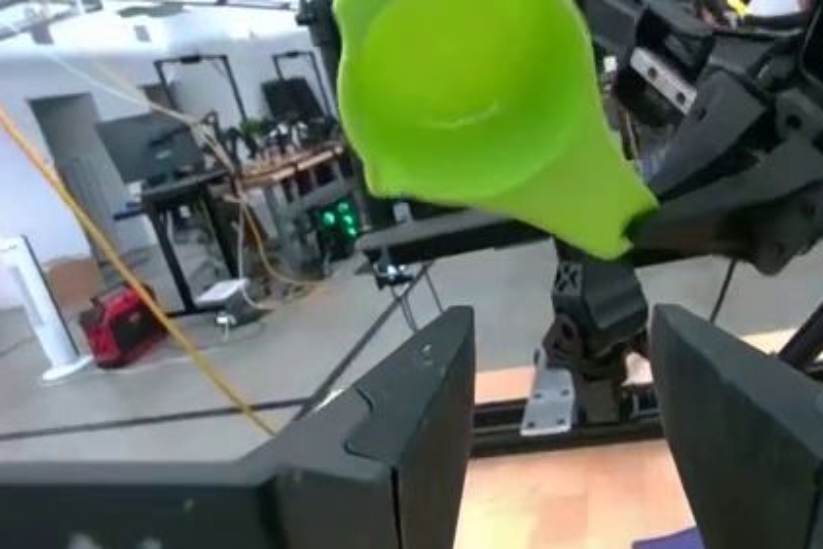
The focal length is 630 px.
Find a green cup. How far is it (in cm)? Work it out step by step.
Position in the image: (456, 71)
Endpoints: (363, 163), (592, 71)
Apparent size = sqrt((592 - 363)^2 + (163 - 71)^2) = 247 px
Physical size: about 7.1 cm
Depth = focal length * physical size / apparent size = 630 * 7.1 / 247 = 18.1 cm
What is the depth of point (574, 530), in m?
0.502
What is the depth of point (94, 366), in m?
3.738
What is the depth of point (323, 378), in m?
2.903
